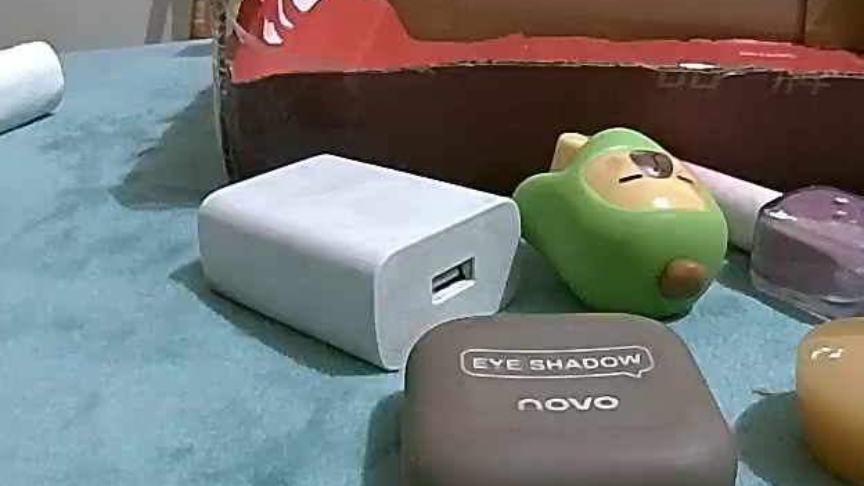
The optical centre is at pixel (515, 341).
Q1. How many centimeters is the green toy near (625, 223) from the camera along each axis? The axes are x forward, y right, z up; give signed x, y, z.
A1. (16.9, 2.2, 1.5)

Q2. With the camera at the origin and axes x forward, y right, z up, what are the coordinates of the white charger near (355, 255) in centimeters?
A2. (15.4, -2.9, 0.8)

